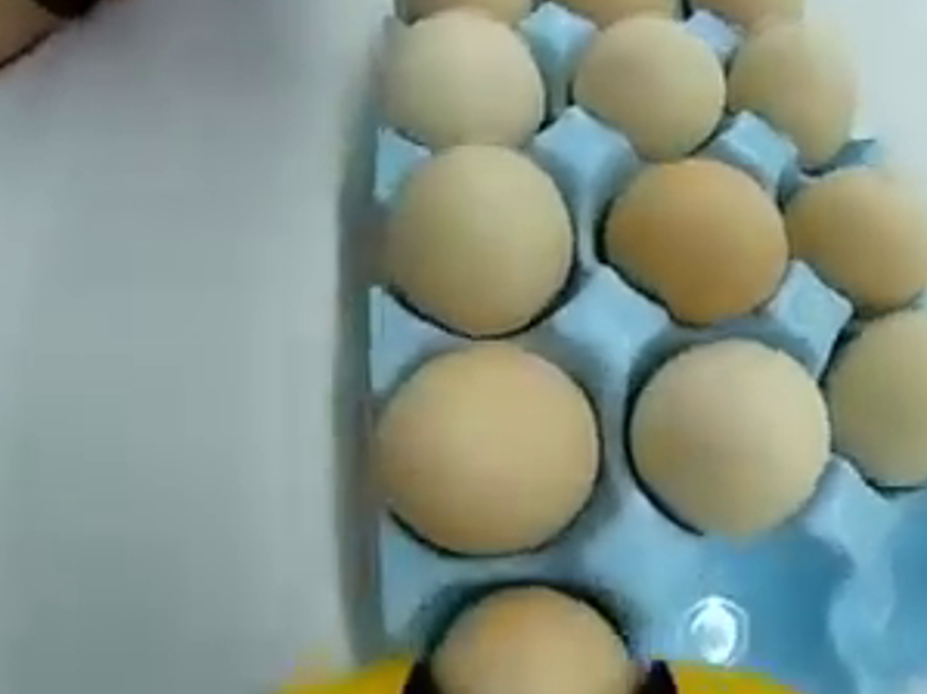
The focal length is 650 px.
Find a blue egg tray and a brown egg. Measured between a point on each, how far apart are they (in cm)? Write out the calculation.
Blue egg tray: pixel (851, 602), depth ≈ 12.9 cm
Brown egg: pixel (692, 230), depth ≈ 13.5 cm
Difference across the image ≈ 9.1 cm
Depth difference = 13.5 - 12.9 = 0.6 cm
Total distance = √(difference across the image² + depth difference²) = √(9.1² + 0.6²) = 9.1 cm
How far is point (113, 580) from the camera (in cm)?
14.0
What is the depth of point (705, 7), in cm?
18.9
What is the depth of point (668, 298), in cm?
13.9
